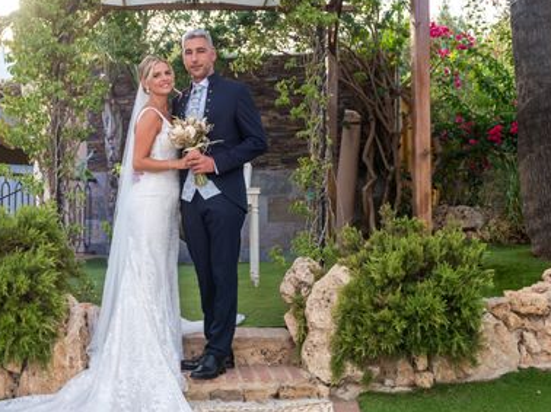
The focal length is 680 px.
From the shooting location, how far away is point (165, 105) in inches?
165

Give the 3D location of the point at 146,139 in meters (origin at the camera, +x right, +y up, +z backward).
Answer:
(-0.77, 0.40, -3.98)

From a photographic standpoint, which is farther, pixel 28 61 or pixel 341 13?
pixel 341 13

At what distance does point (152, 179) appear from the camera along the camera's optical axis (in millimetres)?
4056

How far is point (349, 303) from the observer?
4196 millimetres

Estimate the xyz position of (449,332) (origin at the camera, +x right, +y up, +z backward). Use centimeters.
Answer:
(103, -76, -418)

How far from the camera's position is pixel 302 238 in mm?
5884

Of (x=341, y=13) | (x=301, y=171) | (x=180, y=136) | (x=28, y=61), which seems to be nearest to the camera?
(x=180, y=136)

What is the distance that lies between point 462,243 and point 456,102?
4.33 meters

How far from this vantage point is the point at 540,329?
4.52 metres

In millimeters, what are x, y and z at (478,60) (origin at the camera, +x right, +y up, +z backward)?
(2689, 1944, -9260)

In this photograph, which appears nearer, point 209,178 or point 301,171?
point 209,178

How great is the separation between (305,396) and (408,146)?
5.10 metres

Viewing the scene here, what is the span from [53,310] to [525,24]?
16.5ft

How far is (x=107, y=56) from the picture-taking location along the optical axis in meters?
9.47

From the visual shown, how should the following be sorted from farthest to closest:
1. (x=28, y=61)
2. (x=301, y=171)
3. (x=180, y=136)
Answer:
1. (x=301, y=171)
2. (x=28, y=61)
3. (x=180, y=136)

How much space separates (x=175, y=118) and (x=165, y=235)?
71 cm

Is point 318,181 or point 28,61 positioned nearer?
point 28,61

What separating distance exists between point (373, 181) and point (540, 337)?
419 centimetres

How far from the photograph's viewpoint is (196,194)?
4.16 metres

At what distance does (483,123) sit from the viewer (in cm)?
824

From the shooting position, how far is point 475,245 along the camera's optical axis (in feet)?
14.6

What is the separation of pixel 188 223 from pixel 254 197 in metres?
2.81
